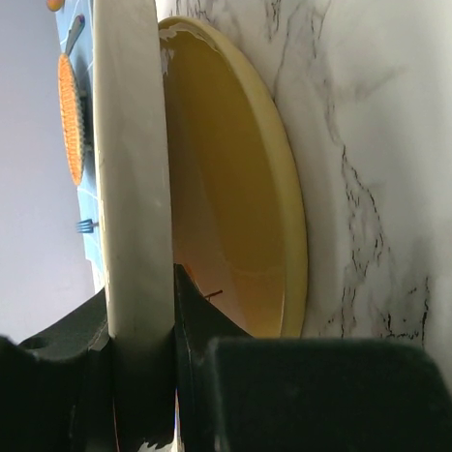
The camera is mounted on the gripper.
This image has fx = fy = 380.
Horizontal alignment with the yellow plate at (236, 195) requires moving which way, left or right? Right.
how far ahead along the gripper direction is the yellow plate at (236, 195)
Answer in metres. 0.023 m.
